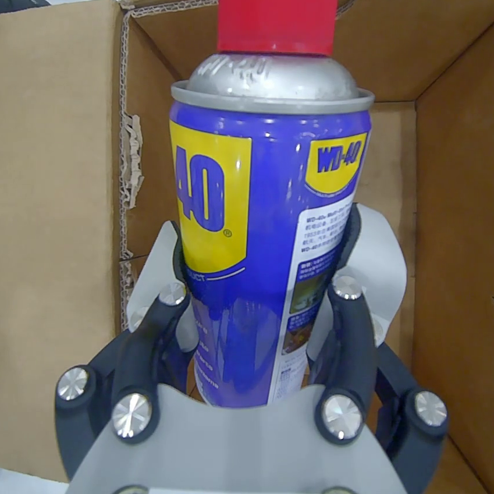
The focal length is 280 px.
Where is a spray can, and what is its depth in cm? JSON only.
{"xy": [260, 184], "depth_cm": 7.0}
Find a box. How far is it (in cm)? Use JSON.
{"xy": [476, 230], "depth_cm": 18.1}
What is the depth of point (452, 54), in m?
0.186
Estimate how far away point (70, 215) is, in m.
0.156
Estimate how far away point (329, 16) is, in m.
0.069
